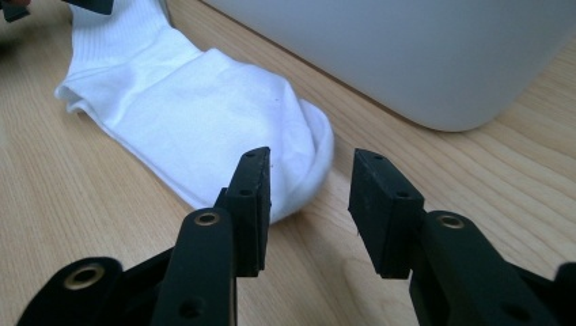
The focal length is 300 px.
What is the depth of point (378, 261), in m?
0.079
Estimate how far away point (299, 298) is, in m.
0.121
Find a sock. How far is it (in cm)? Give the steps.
Position in the image: (190, 106)
Edge pixels: (150, 168), (222, 53)
Size in the image = sqrt((222 - 150)**2 + (168 - 53)**2) = 136 px
Actual size ~ 8.4 cm
Depth = focal length * actual size / size in the image = 300 * 8.4 / 136 = 18.5 cm
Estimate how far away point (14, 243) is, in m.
0.150
